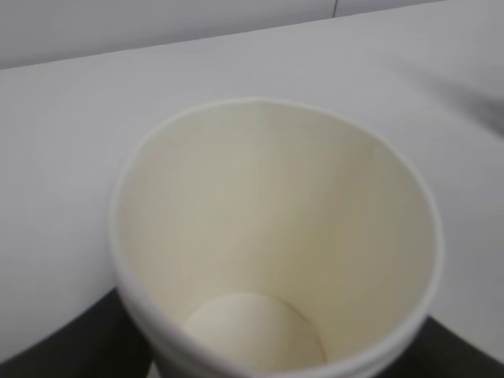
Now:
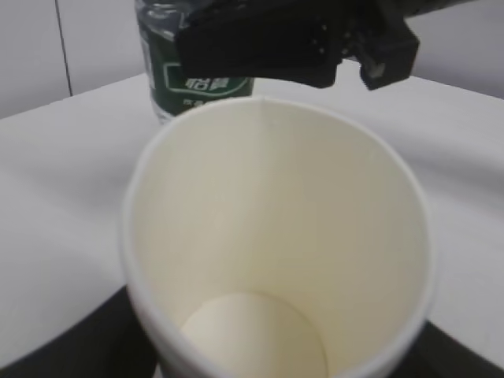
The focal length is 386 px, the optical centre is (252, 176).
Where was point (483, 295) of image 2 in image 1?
out of view
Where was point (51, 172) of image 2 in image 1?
[331, 64]
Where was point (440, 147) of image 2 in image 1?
out of view
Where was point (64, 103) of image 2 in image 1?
[329, 21]
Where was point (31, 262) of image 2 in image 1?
[332, 112]
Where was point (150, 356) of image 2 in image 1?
on the gripper
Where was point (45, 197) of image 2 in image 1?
[331, 78]
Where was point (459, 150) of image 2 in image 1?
out of view
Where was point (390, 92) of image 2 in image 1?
out of view
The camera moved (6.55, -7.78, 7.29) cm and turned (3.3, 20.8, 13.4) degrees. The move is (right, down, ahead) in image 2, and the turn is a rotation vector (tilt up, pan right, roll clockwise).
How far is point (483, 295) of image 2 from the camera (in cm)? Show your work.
Match in image 1: out of view, so can't triangulate
Estimated depth ~ 22.6 cm
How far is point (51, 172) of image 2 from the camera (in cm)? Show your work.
Match in image 1: (331, 64)
Lens distortion: small
Corrected for the turn = (331, 64) rotated by (-3.3, -20.8, -13.4) degrees = (165, 89)
Parallax in x = 165 - 51 = 114 px
Pixels from centre = 165 - 252 = -87 px
Depth = (focal length * move right - pixels from centre * move ahead) / parallax = (386 * 6.55 - (-87) * 7.29) / 114 = (2528.3 - (-634.23)) / 114 = 3162.53 / 114 = 27.7 cm
